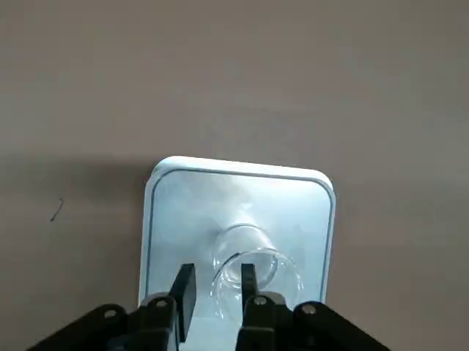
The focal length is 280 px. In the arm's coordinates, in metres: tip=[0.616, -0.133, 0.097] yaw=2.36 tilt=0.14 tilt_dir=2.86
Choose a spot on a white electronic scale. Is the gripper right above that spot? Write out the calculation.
White electronic scale: pixel (164, 234)
Spot straight below the gripper: (215, 247)
Error right in the picture ≈ -0.037 m
Error up in the picture ≈ 0.010 m
Picture right, in the arm's axes = (cos(yaw), sin(yaw)) = (cos(2.36), sin(2.36)) = (-0.710, 0.704)
Picture up, in the arm's axes = (-sin(yaw), cos(yaw)) = (-0.704, -0.710)
Move = error right · picture right + error up · picture up = -0.037 · (-0.710, 0.704) + 0.010 · (-0.704, -0.710) = (0.019, -0.033) m
New position = tip + move = (0.616, -0.133) + (0.019, -0.033) = (0.635, -0.166) m
Distance to move = √(0.019² + (-0.033)²) = 0.038 m
Lined up (within 0.02 m)? 0.038 ≥ 0.02, so no
